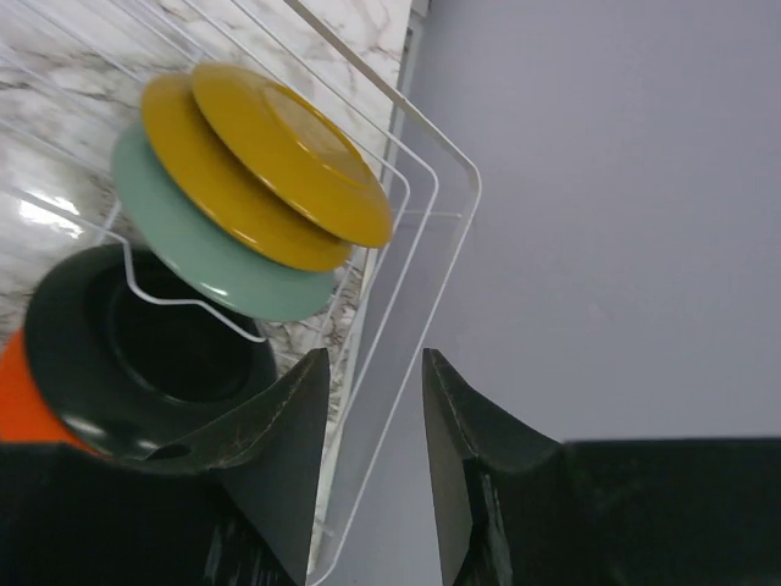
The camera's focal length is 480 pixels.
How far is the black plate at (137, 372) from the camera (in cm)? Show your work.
Physical size ≈ 8.3 cm
Edge pixels: (85, 442), (173, 307)
Size in the image = √((173 − 85)² + (442 − 307)²) = 161 px
Distance = focal length × physical size ÷ size in the image = 480 × 8.3 ÷ 161 = 24.7 cm
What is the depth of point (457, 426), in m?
0.086
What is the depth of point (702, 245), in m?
0.270
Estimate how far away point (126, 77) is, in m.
0.301
